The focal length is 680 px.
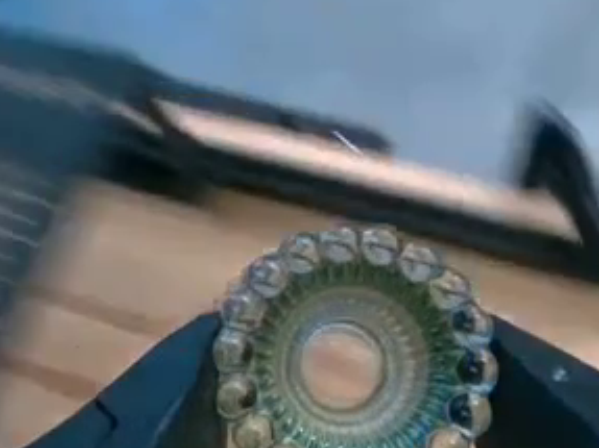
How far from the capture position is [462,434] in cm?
8.6

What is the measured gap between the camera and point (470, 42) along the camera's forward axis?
4.788ft

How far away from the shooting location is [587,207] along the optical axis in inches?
13.83

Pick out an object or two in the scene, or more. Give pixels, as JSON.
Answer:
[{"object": "small clear beaded glass holder", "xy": [355, 365]}]

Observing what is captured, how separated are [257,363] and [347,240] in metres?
0.02

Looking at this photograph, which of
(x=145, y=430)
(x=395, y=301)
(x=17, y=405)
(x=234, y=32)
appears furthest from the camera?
(x=234, y=32)

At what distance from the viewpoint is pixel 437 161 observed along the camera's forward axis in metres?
1.35

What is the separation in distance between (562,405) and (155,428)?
1.70 inches

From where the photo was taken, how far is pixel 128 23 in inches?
64.94

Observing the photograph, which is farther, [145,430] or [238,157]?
[238,157]

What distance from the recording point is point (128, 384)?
0.254 feet

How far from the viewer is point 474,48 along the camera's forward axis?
1.45m

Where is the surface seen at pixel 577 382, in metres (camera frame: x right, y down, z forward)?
(0.032, 0.019, 0.079)

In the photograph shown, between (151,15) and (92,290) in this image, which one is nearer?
(92,290)

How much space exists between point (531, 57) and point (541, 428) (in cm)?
146.7

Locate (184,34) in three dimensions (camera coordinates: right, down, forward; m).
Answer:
(-0.273, -0.451, 1.601)

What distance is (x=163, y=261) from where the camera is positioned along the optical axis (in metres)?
0.41

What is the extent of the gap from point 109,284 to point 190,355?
1.107 feet
